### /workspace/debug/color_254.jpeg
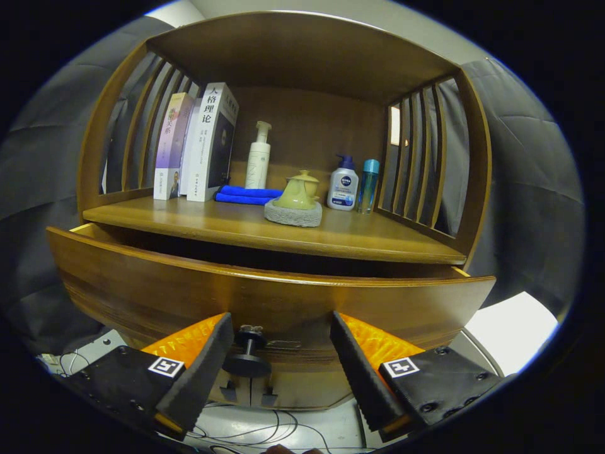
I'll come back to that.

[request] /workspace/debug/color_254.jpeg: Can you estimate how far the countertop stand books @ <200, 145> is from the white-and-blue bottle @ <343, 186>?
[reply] approx. 299mm
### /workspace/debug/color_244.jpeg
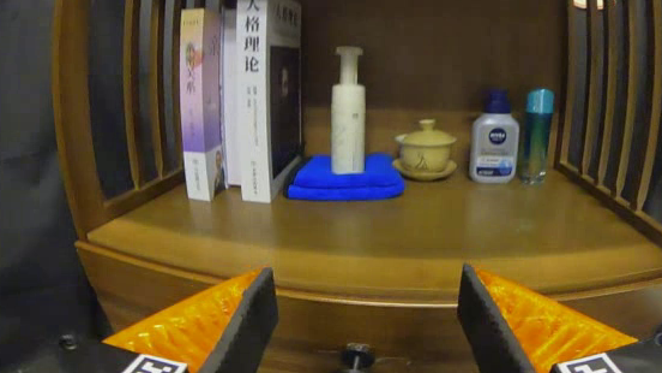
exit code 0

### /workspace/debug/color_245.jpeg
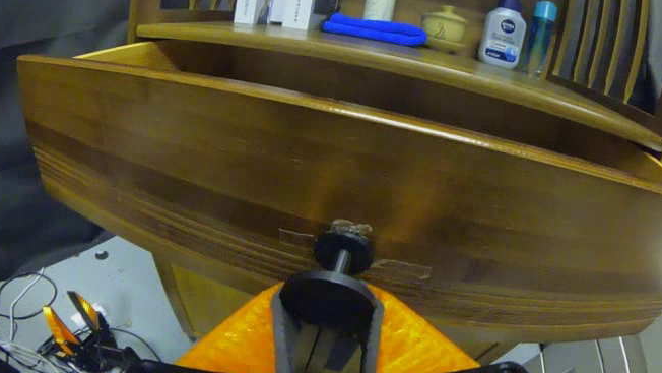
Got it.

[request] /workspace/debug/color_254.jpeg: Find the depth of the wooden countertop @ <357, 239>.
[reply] approx. 219mm
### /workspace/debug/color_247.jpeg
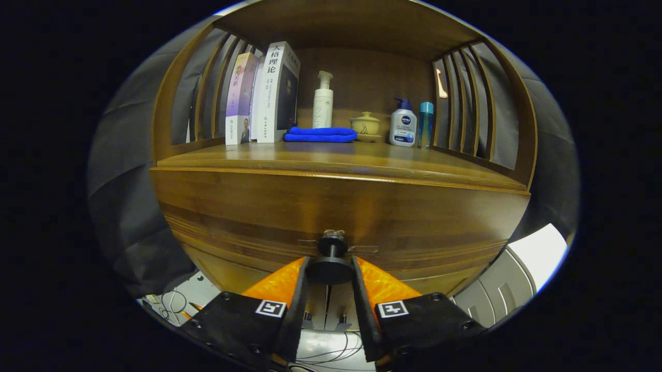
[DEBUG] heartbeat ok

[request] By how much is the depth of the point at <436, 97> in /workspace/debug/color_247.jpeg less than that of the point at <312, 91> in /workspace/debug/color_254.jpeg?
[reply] 104mm
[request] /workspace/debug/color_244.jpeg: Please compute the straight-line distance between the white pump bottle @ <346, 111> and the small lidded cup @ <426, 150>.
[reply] approx. 112mm
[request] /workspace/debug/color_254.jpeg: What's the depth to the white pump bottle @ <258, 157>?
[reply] approx. 389mm
